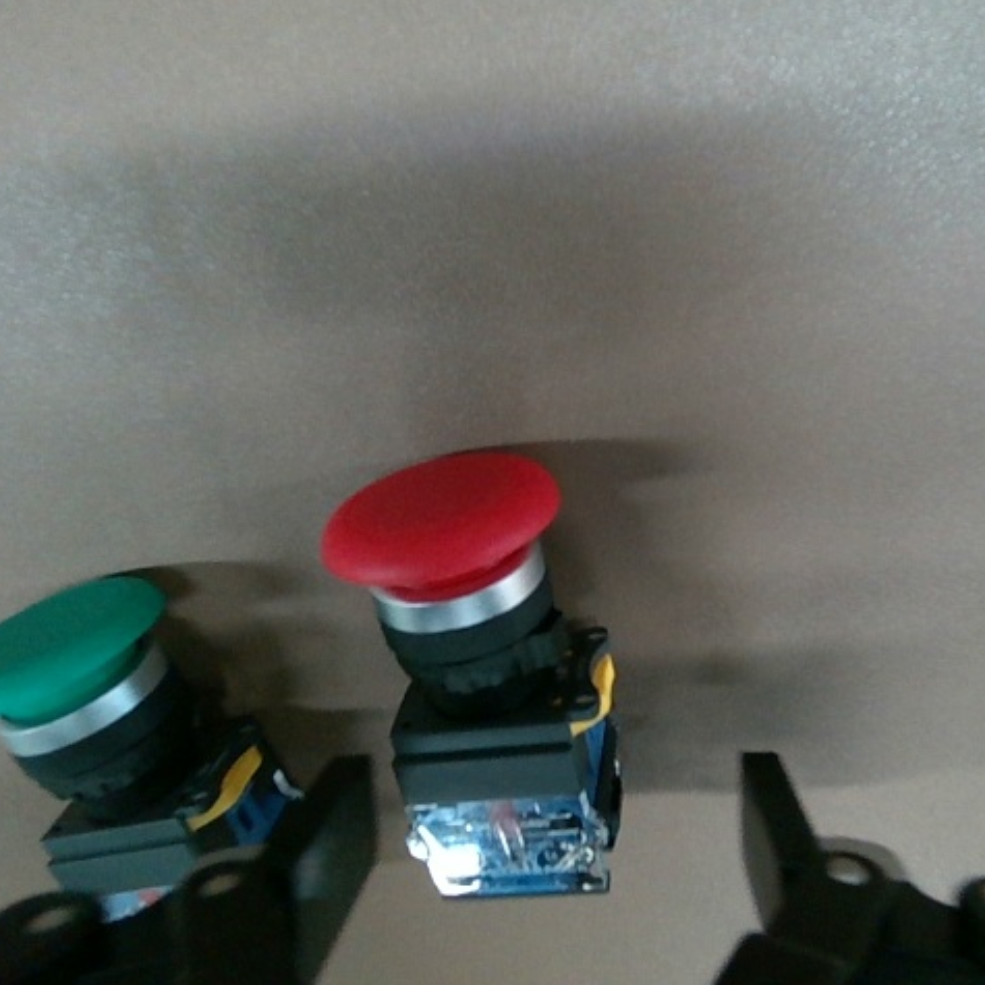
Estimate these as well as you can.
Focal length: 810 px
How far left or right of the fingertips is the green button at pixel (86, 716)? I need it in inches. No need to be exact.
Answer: Approximately 3in left.
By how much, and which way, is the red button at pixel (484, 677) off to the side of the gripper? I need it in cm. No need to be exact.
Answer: It's 1cm left.
